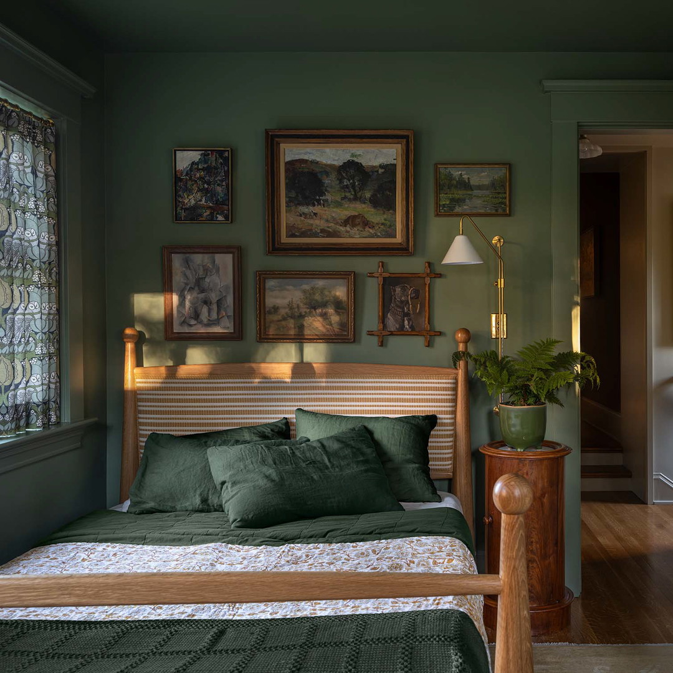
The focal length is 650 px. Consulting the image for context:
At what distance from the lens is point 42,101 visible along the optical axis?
9.12 feet

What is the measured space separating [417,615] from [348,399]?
5.43 feet

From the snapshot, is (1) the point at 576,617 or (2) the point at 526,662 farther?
(1) the point at 576,617

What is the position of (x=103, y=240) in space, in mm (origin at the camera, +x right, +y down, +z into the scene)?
(-1211, -498, 3406)

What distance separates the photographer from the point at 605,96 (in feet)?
10.9

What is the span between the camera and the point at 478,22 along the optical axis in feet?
9.93

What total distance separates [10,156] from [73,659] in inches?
77.5

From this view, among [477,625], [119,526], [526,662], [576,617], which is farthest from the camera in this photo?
[576,617]

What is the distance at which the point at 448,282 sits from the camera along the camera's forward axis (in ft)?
11.2

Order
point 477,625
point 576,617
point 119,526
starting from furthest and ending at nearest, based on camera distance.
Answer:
point 576,617 → point 119,526 → point 477,625

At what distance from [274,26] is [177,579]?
2.63 m

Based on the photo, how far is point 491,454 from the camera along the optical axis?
301 cm

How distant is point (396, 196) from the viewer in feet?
11.0

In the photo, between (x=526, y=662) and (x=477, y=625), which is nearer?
(x=526, y=662)

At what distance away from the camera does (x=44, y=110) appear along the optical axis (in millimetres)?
2865

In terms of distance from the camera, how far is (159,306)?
3.43 metres

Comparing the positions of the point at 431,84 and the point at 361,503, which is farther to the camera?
the point at 431,84

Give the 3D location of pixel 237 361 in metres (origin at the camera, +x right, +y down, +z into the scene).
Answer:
(-0.52, 0.13, 3.42)

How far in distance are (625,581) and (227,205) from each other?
114 inches

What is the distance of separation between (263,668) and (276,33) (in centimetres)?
277

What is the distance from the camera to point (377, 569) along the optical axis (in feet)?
6.82

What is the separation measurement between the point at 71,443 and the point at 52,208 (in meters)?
1.08

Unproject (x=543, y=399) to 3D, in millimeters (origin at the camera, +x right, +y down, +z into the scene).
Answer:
(960, 290, 3033)
